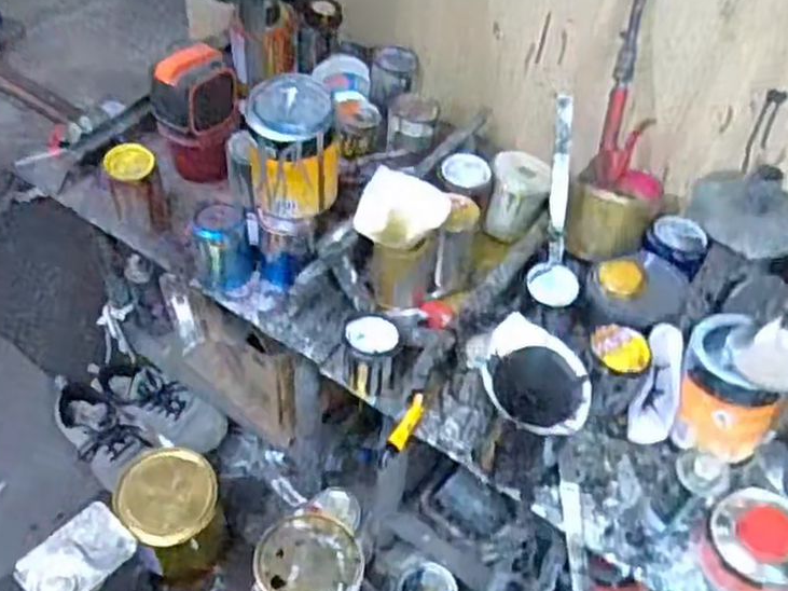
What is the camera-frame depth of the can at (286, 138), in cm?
97.3
